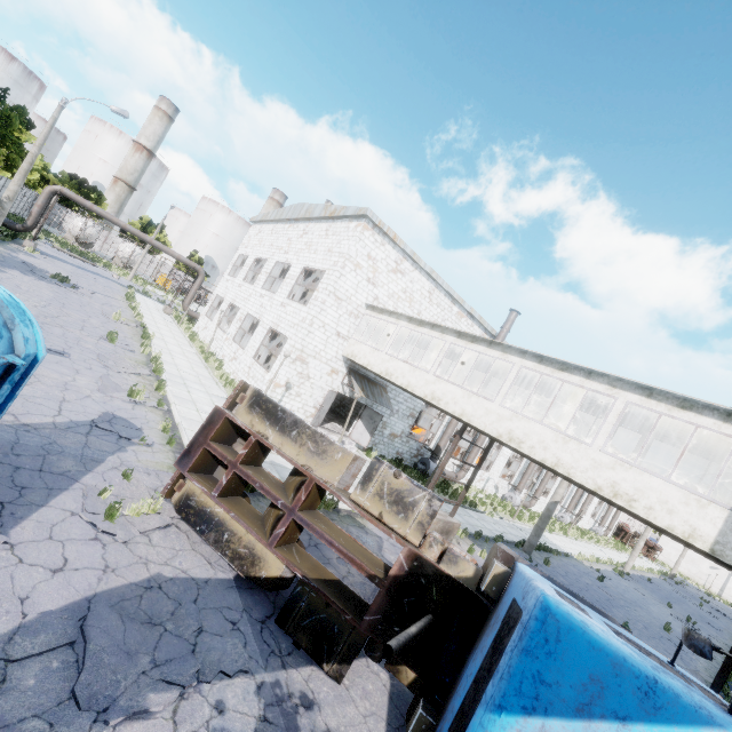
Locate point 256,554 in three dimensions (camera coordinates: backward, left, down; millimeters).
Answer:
(-6449, 1925, 3315)

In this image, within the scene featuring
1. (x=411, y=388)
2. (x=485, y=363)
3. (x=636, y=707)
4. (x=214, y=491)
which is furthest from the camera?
(x=485, y=363)

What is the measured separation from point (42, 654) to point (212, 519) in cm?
299

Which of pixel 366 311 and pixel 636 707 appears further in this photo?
pixel 366 311

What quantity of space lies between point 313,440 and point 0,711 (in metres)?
4.62

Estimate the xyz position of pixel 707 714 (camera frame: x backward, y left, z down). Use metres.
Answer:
(-2.98, -2.78, 2.84)

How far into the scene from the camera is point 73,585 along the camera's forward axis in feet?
15.9

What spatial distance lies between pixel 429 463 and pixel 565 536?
60.5ft

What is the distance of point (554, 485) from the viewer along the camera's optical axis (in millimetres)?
40344

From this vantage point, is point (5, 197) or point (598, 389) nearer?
point (598, 389)

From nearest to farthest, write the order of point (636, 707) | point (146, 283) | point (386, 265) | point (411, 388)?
point (636, 707) < point (411, 388) < point (386, 265) < point (146, 283)

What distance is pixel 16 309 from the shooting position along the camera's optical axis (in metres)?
5.45

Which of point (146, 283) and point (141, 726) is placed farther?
point (146, 283)

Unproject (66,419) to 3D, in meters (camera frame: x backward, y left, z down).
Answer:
(-8.48, 6.93, 1.23)

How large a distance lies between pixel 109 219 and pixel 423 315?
26713 millimetres

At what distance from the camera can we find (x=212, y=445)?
7125 millimetres

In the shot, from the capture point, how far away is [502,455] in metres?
32.2

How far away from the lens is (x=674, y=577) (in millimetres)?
52500

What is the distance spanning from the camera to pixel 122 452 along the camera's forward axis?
8398 mm

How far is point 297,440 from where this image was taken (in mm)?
6992

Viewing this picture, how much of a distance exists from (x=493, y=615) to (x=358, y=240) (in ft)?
54.5

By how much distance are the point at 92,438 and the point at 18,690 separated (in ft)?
18.7

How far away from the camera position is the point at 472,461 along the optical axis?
27.5 meters
